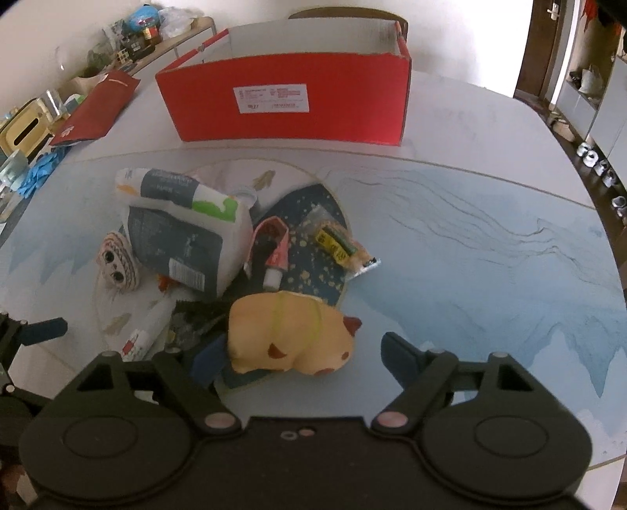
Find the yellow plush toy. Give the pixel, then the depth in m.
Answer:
[290,337], 0.129 m

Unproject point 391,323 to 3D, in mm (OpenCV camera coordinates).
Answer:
(57, 39, 191)

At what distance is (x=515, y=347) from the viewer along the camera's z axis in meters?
0.17

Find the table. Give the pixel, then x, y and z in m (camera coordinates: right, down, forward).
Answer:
(470, 243), at (0.137, -0.020, 0.218)

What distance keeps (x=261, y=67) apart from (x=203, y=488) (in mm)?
304

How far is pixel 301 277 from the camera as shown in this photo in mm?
217

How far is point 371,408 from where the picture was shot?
6.43 inches

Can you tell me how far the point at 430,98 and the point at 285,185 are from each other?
0.28 metres

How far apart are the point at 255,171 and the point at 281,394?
0.713ft

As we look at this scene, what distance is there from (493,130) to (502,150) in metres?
0.05

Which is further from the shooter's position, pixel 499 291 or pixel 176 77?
pixel 176 77

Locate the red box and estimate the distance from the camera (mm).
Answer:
[290, 102], 267 mm

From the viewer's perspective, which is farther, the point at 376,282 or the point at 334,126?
the point at 334,126

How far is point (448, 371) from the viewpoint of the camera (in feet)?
0.25

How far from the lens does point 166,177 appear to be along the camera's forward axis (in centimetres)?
16.7

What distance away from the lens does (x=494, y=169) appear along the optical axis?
0.870ft

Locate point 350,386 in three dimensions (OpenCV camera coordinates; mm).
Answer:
(27, 75, 172)

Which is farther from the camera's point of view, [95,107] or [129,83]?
[129,83]

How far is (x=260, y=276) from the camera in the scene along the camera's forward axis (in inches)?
8.53

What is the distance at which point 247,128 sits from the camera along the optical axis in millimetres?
307
